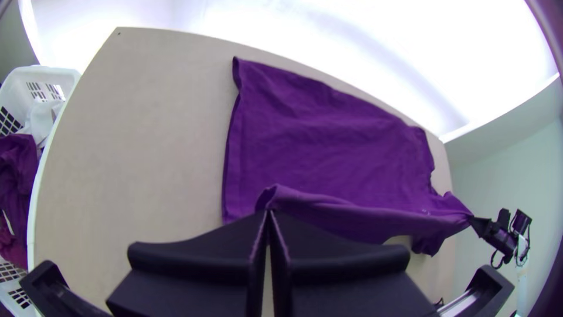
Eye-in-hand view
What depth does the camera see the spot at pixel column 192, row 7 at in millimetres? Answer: Approximately 330 millimeters.
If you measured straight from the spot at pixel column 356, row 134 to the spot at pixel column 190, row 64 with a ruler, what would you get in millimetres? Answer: It's about 348 millimeters.
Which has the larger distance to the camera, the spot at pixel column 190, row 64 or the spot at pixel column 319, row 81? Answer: The spot at pixel column 319, row 81 is further away.
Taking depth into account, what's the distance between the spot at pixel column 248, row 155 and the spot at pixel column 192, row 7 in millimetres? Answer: ~365 millimeters
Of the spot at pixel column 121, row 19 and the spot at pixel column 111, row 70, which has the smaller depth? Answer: That's the spot at pixel column 111, row 70.
